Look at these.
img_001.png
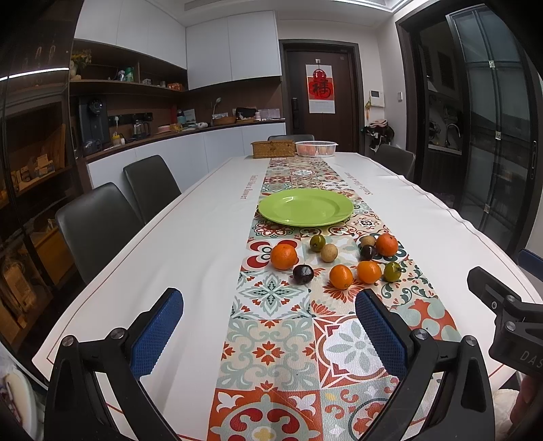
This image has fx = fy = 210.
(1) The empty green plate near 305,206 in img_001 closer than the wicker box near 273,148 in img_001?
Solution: yes
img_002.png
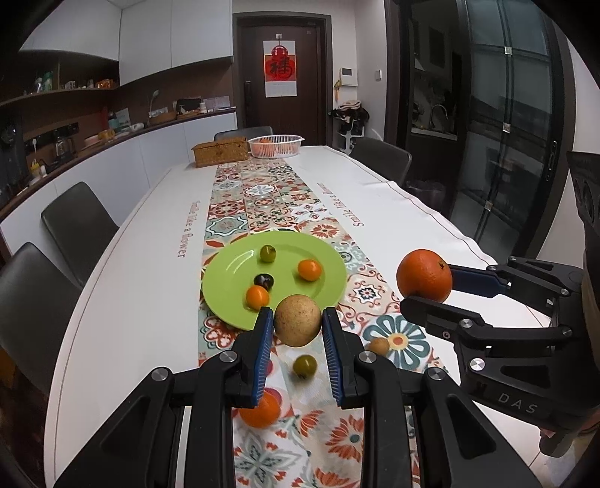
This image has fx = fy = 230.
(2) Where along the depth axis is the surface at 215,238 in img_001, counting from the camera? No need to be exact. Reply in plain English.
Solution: About 408 millimetres.
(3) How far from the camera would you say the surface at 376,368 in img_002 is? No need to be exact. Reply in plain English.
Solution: The depth is 71 millimetres.
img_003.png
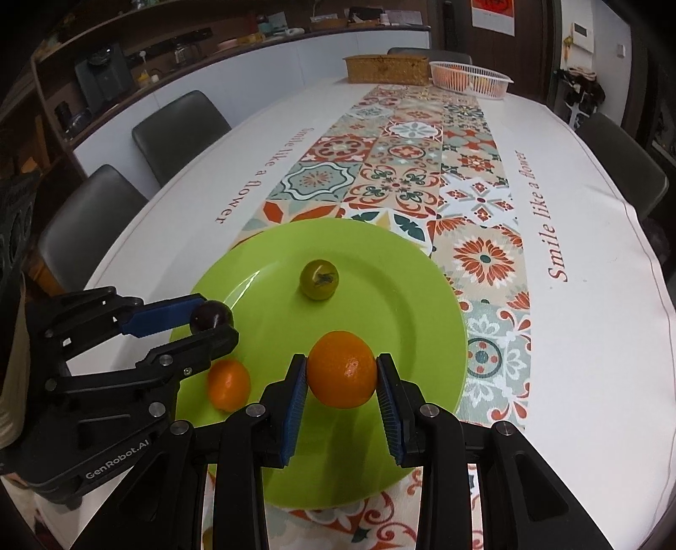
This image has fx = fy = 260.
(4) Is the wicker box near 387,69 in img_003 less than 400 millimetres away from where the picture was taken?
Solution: no
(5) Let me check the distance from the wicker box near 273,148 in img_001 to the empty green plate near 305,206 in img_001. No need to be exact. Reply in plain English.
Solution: Somewhere around 806 millimetres.
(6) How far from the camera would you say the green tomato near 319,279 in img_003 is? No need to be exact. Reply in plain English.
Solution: Roughly 180 millimetres from the viewpoint.
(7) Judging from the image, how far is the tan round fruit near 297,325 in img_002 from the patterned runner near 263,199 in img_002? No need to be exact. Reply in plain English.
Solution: It's about 536 millimetres.
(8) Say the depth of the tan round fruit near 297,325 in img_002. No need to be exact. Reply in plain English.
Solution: Around 111 millimetres.
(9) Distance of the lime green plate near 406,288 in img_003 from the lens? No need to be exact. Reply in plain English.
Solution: The camera is 180 millimetres from the lime green plate near 406,288 in img_003.
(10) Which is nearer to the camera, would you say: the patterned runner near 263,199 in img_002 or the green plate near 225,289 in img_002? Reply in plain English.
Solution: Should be the green plate.
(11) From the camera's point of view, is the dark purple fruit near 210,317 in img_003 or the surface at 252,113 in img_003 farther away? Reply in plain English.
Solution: The surface at 252,113 in img_003 lies farther out.
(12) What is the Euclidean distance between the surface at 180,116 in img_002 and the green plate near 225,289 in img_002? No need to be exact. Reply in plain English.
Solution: Around 1969 millimetres.
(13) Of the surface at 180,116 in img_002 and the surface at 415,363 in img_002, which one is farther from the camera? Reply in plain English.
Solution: the surface at 180,116 in img_002
